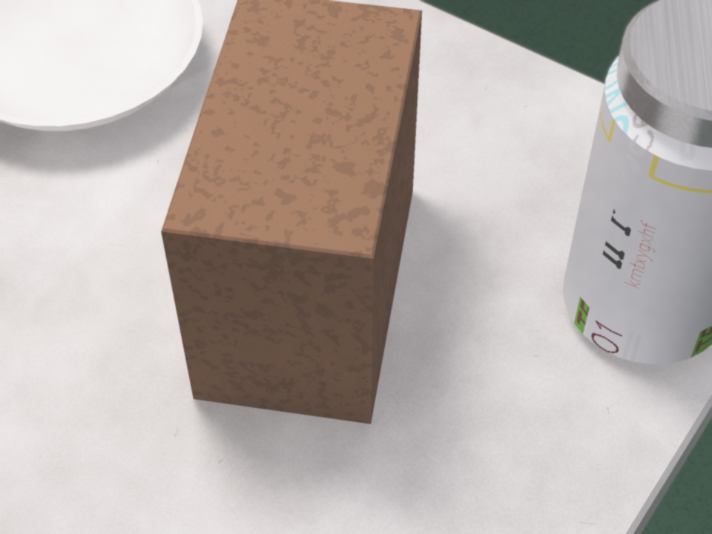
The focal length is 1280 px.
Query: How much more distant than the box at pixel column 297, row 206 is pixel column 427, row 107? No need to be exact.
Result: Approximately 16 centimetres.
Query: Looking at this photo, what's the depth of pixel column 583, row 254? No need to be exact.
Result: It's 45 centimetres away.
Query: What is the direct line distance between the box at pixel column 297, row 206 and pixel column 385, row 84? No need to be exact.
Result: They're about 6 centimetres apart.
Query: Which is the closer of the two, pixel column 385, row 84 or pixel column 117, row 114?
Result: Pixel column 385, row 84 is closer.
Query: What depth would a depth sensor at the camera report for pixel column 435, row 372? No need to be exact.
Result: 47 centimetres from the camera.
Query: If I'm looking through this camera, how far away is pixel column 239, row 84? No need to be exact.
Result: 42 centimetres.
